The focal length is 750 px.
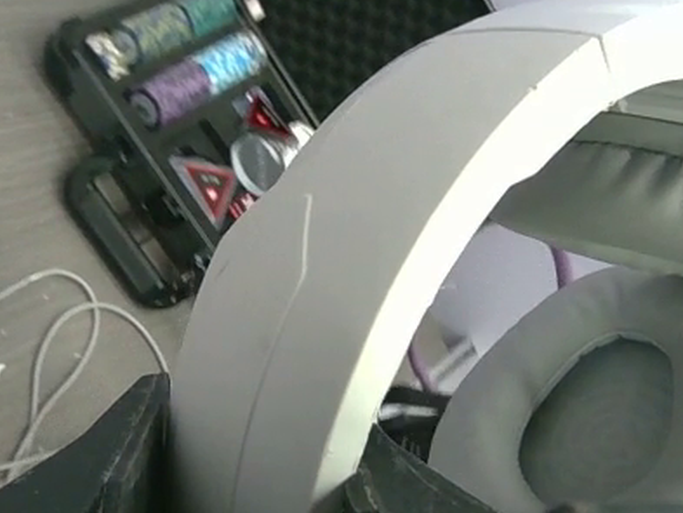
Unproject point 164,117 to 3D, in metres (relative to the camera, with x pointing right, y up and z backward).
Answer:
(-0.147, 0.114, -0.612)

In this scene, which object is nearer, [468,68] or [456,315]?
[468,68]

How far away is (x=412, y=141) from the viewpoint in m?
0.100

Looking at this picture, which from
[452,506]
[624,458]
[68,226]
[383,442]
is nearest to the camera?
[452,506]

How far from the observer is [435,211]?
0.092m

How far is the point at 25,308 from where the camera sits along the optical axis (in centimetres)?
52.7

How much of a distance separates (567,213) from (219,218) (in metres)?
0.506

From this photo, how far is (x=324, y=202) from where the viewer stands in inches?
3.99

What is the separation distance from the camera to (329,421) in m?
0.091

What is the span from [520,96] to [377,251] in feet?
0.087

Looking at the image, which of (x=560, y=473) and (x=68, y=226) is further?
(x=68, y=226)

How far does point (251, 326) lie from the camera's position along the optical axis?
0.331 feet

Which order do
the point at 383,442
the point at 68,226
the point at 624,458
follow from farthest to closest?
the point at 68,226
the point at 624,458
the point at 383,442

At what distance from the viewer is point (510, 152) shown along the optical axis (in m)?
0.098

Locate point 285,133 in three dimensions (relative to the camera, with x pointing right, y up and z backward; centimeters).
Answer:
(-5.5, 11.7, -72.4)

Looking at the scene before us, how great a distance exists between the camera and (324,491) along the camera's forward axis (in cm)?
8.9

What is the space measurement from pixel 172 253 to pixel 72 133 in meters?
0.131

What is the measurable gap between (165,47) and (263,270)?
580 millimetres

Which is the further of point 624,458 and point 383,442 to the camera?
point 624,458

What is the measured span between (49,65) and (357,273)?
57.6cm

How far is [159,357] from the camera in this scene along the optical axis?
59.9 centimetres

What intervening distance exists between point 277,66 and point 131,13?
171 millimetres

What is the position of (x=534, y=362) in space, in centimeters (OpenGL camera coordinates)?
(4.6, -2.6, -19.0)
